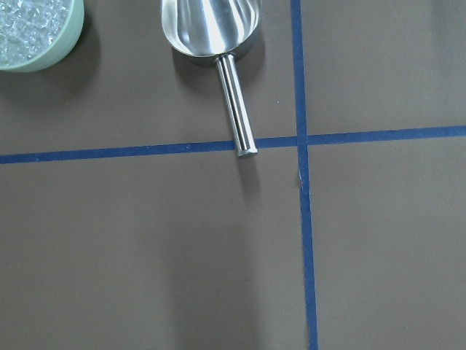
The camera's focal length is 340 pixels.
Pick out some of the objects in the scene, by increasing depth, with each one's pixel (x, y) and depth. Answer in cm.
- light green bowl: [71, 28], 32.4 cm
- metal scoop: [218, 33], 32.9 cm

